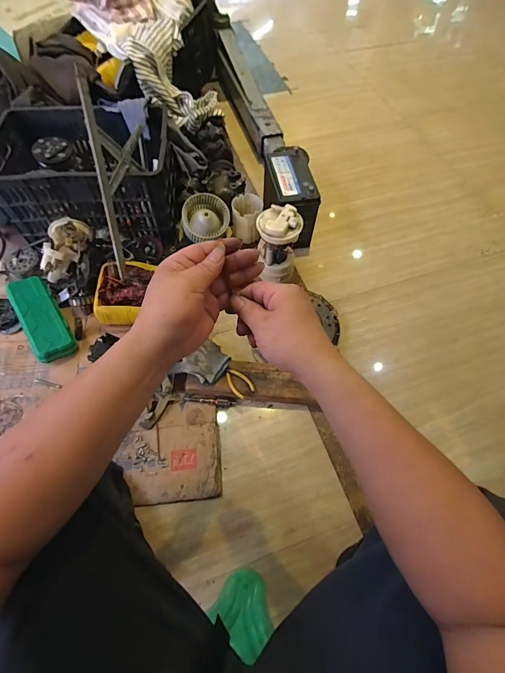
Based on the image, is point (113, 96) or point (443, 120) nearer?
point (113, 96)

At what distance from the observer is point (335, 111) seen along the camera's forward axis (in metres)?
1.558

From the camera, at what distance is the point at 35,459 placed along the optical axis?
10.68 inches

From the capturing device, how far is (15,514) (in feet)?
0.874

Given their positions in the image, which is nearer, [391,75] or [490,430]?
[490,430]

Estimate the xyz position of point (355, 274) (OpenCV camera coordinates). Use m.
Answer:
(0.336, -0.204, 1.093)

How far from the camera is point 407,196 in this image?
4.134 ft

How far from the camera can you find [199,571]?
2.273 feet

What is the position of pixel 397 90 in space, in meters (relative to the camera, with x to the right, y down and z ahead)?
(0.722, -1.225, 1.663)

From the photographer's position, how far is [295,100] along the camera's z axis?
1586 millimetres

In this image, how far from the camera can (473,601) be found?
22.9 centimetres

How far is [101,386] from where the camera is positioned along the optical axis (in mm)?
292

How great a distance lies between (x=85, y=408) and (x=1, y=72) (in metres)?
1.269

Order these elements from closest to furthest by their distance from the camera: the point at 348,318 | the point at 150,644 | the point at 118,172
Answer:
the point at 150,644 < the point at 118,172 < the point at 348,318

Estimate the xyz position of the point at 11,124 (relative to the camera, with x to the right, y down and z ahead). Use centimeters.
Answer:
(-72.6, -64.1, 100.9)

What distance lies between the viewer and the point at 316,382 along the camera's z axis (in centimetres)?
29.7

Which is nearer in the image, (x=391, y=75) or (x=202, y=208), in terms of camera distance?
(x=202, y=208)

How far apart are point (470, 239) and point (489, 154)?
0.514 m

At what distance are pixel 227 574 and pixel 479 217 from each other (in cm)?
138.0

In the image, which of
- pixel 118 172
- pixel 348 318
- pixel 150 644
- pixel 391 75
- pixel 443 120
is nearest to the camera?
pixel 150 644

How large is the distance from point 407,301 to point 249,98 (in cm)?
103.9

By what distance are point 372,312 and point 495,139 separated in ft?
3.622

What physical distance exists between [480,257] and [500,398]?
1.681 feet
